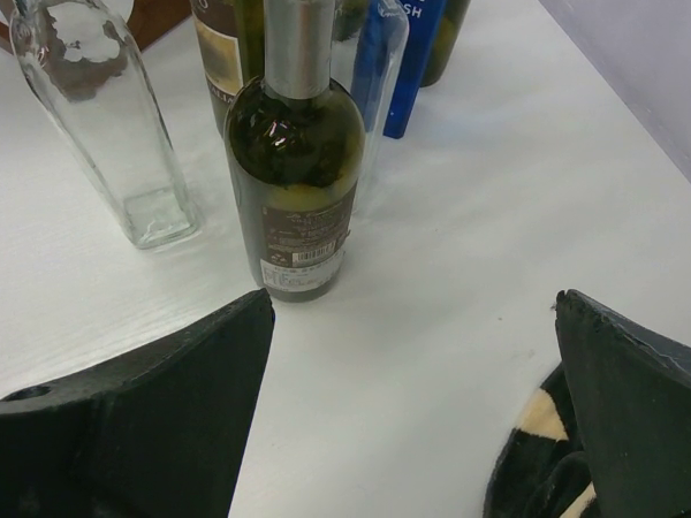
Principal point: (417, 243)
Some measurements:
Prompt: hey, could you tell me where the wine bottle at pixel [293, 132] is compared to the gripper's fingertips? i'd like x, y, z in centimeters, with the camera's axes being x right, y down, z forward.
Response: (-5.8, -6.9, 8.7)

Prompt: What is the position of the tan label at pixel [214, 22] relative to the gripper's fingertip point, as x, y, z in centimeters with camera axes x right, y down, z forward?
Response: (-13.2, -16.2, 17.5)

